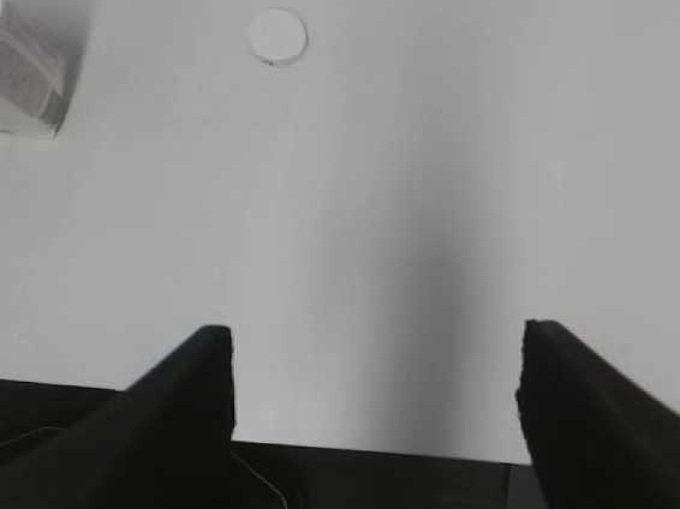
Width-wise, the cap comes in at 4.0 centimetres.
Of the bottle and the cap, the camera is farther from the cap.
